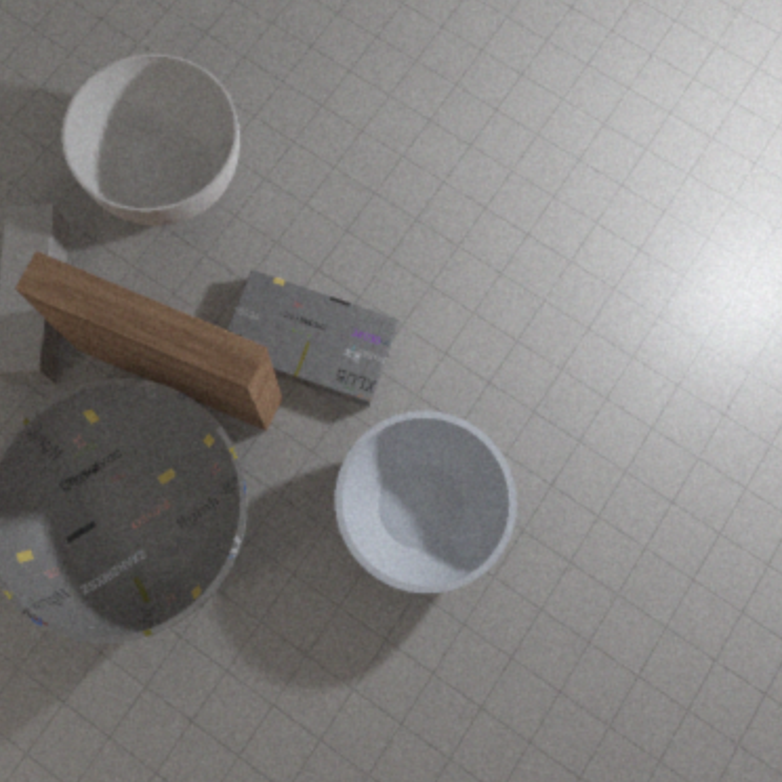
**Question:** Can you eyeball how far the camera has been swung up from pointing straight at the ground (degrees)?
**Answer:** 14

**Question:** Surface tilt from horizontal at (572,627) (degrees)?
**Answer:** 0

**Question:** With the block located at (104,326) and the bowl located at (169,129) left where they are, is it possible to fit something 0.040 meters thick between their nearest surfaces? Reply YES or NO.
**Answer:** YES

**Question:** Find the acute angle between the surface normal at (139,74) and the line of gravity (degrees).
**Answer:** 83

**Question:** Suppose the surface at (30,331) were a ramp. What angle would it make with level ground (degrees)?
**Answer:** 1

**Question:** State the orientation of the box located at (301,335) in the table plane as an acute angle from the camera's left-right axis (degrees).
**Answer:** 19

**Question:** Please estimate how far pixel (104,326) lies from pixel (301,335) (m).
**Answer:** 0.154

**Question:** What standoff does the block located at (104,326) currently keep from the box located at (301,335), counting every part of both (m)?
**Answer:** 0.010

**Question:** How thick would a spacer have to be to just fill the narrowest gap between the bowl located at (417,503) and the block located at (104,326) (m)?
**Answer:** 0.060

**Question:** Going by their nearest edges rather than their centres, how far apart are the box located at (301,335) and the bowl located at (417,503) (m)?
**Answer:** 0.025

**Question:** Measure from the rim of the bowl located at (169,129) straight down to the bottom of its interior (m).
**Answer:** 0.060

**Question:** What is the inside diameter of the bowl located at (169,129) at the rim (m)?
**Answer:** 0.114

